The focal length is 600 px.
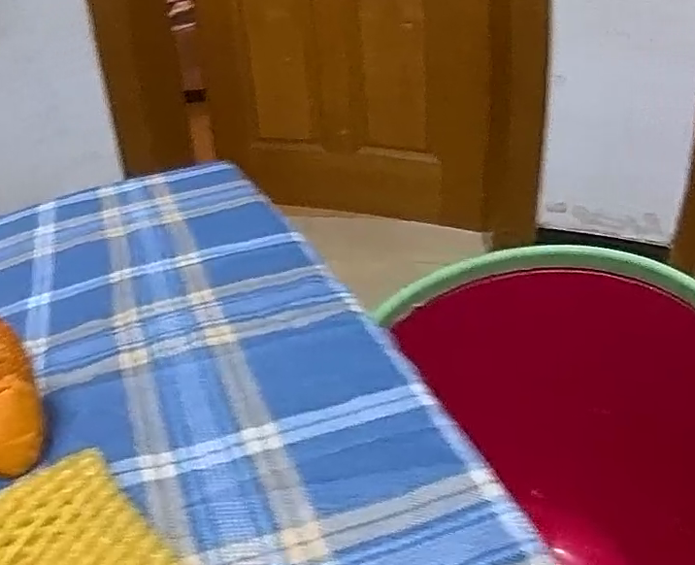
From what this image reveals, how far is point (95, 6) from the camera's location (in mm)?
1190

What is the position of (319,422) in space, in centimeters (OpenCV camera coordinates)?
(-1.0, 5.0, 21.0)

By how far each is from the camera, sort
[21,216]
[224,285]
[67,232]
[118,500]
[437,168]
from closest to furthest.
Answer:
[118,500] < [224,285] < [67,232] < [21,216] < [437,168]

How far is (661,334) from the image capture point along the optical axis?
13.14 inches

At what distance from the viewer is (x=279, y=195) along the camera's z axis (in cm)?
175.8

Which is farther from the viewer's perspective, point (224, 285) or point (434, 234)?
point (434, 234)

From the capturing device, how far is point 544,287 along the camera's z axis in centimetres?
36.0

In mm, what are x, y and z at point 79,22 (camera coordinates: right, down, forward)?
(-576, -646, 1216)

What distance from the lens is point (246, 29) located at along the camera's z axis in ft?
5.077

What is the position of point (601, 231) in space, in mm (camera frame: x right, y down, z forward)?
(605, -152, 1360)

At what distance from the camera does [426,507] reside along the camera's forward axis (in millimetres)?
177

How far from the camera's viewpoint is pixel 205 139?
6.062 ft

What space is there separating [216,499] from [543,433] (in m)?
0.297

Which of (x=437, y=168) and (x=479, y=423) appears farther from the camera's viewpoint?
(x=437, y=168)

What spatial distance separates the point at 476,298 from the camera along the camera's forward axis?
36.0 centimetres

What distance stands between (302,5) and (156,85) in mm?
430

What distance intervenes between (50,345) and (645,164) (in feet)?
4.370

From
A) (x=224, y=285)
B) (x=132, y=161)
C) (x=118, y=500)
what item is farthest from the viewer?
(x=132, y=161)

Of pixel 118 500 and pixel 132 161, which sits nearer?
pixel 118 500

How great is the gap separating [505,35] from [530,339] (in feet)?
3.477

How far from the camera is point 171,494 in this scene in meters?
0.180

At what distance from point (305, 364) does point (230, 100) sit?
1562mm

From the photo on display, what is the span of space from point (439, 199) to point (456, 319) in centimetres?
129.0
